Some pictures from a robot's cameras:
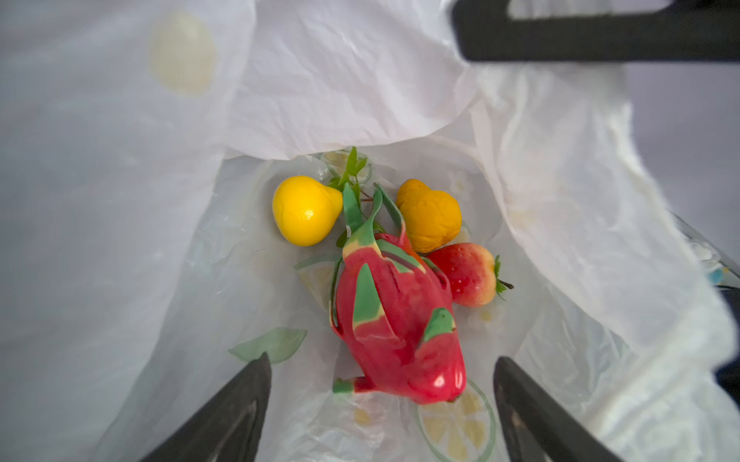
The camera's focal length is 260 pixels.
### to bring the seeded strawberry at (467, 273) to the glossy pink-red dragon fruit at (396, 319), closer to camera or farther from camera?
closer

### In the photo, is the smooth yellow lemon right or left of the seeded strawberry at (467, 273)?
left

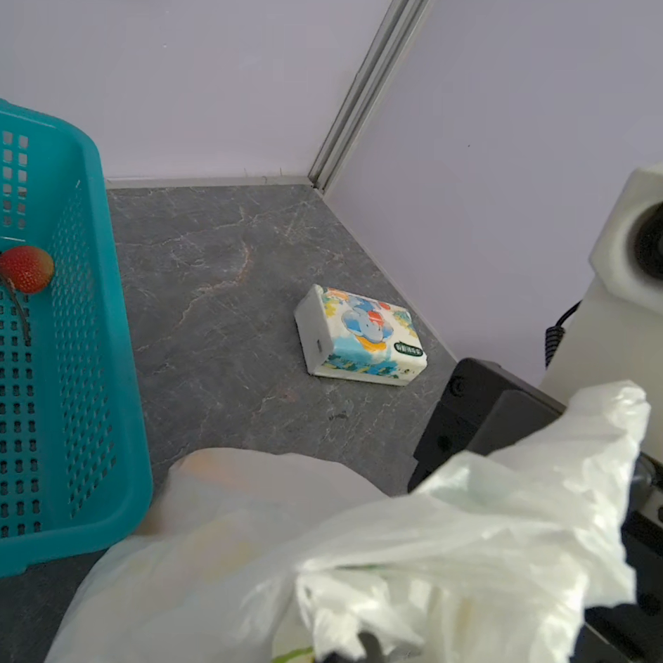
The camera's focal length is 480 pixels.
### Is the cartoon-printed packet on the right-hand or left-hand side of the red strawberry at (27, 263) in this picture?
right

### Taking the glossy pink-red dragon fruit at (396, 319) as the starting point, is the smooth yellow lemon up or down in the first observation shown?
up

